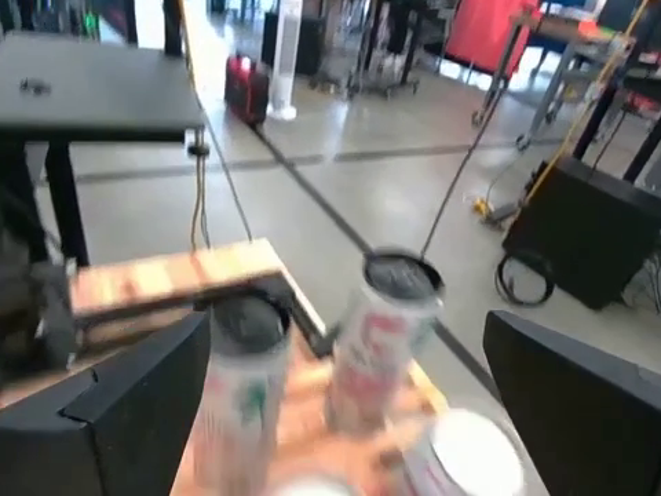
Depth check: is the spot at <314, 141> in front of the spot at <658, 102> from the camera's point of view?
no
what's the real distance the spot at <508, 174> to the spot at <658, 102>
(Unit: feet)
3.6 ft
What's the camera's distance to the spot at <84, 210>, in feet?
7.3 ft
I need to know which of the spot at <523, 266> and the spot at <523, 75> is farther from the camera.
the spot at <523, 75>
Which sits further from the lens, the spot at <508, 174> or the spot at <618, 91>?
the spot at <508, 174>
